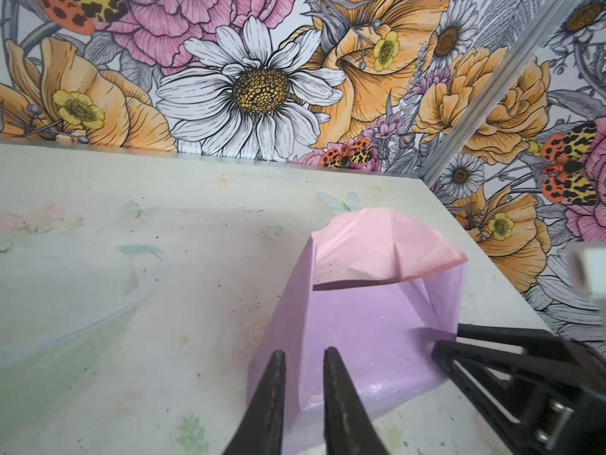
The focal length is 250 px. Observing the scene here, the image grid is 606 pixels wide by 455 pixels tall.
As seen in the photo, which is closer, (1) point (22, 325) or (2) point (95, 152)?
(1) point (22, 325)

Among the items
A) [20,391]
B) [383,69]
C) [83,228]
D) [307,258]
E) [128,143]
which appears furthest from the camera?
[383,69]

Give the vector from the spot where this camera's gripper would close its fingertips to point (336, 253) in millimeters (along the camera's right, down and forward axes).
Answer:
(27, -28, 116)

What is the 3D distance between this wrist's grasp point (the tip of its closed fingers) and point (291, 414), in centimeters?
8.5

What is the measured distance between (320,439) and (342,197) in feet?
1.359

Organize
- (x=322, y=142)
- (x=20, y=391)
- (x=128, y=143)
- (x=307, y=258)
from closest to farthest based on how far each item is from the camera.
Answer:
1. (x=307, y=258)
2. (x=20, y=391)
3. (x=128, y=143)
4. (x=322, y=142)

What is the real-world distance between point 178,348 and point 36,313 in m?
0.137

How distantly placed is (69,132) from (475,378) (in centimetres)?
62.1

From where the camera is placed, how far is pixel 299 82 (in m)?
0.478

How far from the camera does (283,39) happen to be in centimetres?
41.9

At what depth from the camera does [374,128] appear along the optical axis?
0.620 m

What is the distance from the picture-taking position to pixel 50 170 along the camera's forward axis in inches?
14.31

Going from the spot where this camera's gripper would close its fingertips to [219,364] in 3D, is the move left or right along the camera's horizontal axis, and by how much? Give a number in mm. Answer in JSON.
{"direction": "left", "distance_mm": 91}

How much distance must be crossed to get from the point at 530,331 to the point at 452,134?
0.656 meters

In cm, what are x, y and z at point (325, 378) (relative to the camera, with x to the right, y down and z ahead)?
(0.7, 4.5, 8.2)

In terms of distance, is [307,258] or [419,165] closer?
[307,258]

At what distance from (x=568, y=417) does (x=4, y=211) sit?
54.5cm

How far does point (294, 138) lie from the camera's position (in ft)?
1.862

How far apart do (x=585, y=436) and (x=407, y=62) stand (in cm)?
57.5

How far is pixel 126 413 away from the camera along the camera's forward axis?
0.233 m

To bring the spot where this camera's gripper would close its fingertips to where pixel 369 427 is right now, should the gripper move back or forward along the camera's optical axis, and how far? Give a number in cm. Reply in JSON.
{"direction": "back", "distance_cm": 3.3}

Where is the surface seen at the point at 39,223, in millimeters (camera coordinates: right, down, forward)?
(-318, -5, 312)

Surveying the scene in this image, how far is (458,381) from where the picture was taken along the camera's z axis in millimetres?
188

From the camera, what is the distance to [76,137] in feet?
1.406

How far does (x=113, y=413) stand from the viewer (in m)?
0.230

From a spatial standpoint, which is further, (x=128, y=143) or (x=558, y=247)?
(x=558, y=247)

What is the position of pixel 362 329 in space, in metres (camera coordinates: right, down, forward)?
(0.047, 0.075, 0.204)
